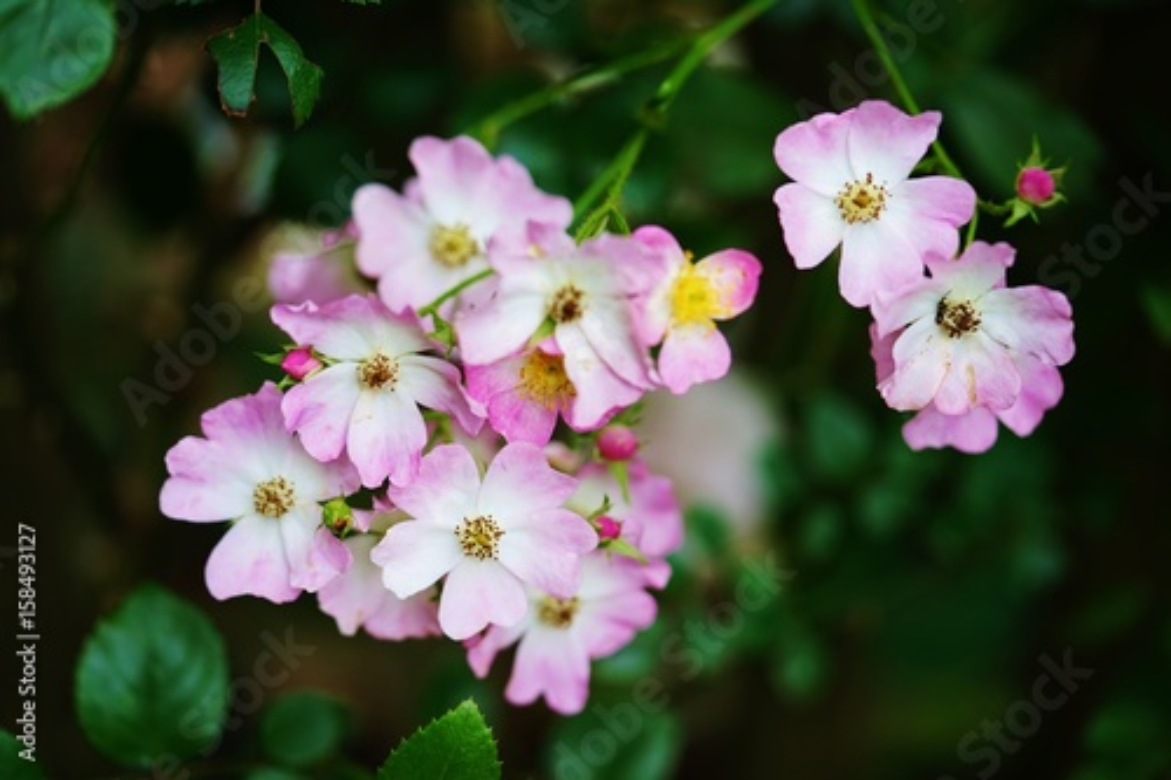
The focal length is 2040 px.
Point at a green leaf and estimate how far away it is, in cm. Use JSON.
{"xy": [153, 680], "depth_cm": 44.3}
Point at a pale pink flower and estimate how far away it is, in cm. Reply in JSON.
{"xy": [485, 535], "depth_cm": 39.2}
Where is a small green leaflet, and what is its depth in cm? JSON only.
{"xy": [247, 59], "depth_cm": 38.5}
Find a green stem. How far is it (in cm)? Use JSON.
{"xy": [572, 90], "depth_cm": 45.3}
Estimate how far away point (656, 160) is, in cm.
48.1
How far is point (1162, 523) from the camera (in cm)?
59.2
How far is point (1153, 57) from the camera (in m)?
0.551
